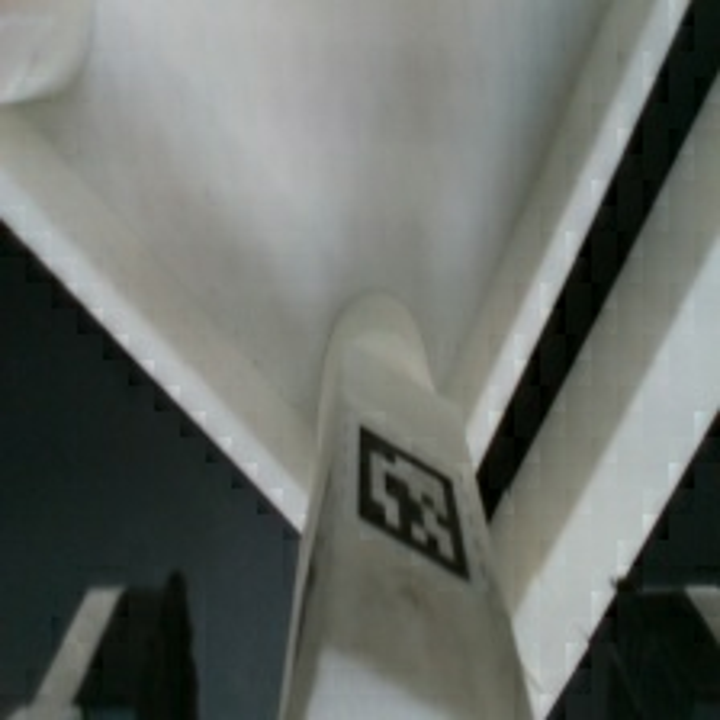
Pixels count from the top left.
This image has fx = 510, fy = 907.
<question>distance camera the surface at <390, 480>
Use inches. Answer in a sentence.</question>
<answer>The surface at <390, 480> is at a depth of 3.6in.</answer>
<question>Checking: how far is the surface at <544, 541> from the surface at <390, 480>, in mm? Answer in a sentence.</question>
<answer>The surface at <544, 541> and the surface at <390, 480> are 76mm apart.</answer>
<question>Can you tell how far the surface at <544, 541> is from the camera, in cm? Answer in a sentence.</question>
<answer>In camera coordinates, the surface at <544, 541> has a depth of 14.8cm.</answer>
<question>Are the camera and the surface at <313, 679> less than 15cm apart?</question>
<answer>Yes.</answer>
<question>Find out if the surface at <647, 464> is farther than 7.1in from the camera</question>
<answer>No.</answer>
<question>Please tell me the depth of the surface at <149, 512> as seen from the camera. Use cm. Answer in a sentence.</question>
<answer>Looking through the camera, the surface at <149, 512> is about 17.0cm away.</answer>
